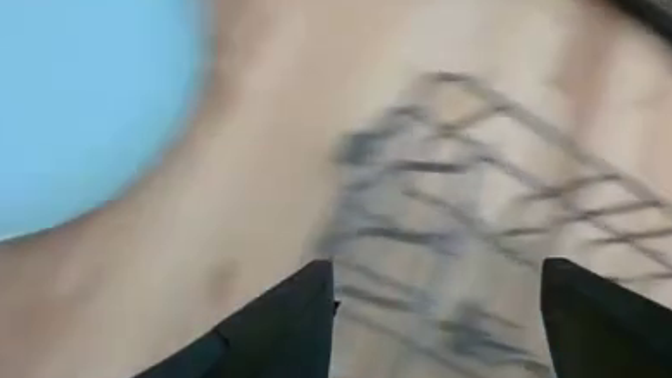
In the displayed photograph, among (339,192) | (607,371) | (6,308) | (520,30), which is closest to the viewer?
(607,371)

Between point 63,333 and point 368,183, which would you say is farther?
point 368,183

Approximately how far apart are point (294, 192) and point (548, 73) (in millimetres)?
254

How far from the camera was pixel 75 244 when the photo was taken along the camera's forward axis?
33.9cm

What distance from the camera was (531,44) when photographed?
473 mm

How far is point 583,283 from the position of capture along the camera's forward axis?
88mm

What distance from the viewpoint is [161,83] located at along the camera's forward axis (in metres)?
0.362

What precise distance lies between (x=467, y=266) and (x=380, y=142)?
11.3cm

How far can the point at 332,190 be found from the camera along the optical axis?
0.393 m

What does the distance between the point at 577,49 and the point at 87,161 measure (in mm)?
411

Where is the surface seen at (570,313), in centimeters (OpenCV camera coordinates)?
(3.9, 2.0, 8.8)

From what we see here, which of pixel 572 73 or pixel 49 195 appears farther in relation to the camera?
pixel 572 73

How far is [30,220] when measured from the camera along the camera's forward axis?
0.325 m

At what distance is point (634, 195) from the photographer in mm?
475

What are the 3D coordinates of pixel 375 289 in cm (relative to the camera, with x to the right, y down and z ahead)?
(2.9, 6.9, 38.7)

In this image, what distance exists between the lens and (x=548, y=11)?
0.487 m

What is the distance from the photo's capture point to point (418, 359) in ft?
1.266

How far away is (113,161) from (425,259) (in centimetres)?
21.7

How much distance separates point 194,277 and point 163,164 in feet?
0.241

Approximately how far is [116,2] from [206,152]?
11.0 centimetres

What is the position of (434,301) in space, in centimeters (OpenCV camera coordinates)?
(7.2, 8.1, 39.8)

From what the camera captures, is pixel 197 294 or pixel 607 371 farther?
pixel 197 294

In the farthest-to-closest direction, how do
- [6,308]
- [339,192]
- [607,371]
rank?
[339,192]
[6,308]
[607,371]
